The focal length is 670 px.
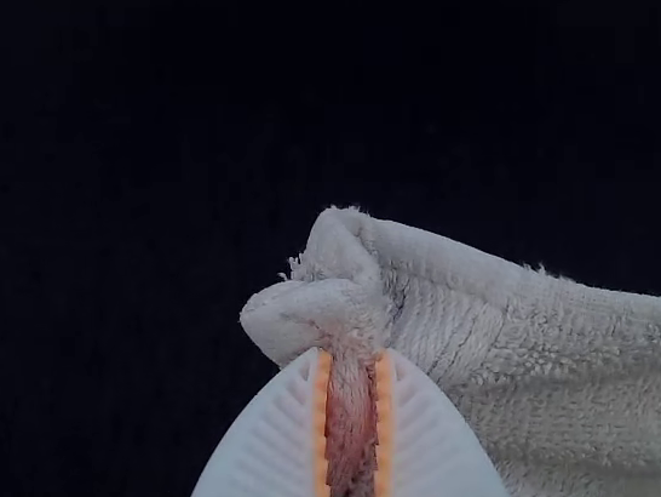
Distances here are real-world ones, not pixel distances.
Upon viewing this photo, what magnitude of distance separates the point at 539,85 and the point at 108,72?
0.717ft

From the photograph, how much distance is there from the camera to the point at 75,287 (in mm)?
251

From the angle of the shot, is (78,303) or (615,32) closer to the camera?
(78,303)

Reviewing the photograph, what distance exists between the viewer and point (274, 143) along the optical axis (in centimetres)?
29.1

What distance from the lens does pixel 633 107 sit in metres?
0.310

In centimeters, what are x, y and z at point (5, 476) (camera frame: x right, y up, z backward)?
(-12.6, -8.6, -21.0)

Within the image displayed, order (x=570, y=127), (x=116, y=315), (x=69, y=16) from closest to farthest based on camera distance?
(x=116, y=315) < (x=570, y=127) < (x=69, y=16)

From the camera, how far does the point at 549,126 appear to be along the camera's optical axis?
30.2 cm

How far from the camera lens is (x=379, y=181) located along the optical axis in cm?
28.3

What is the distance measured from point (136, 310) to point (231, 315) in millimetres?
38

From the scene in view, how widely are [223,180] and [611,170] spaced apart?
0.590 feet

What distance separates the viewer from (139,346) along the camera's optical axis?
0.791ft

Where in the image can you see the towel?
[567, 363]

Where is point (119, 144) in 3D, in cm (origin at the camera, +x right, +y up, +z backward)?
(-9.7, 4.7, -28.8)

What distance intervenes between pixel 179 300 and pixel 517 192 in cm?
15.0

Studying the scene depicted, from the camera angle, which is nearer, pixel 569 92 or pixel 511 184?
pixel 511 184

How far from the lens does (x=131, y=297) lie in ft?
0.823

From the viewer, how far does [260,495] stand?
0.308 ft
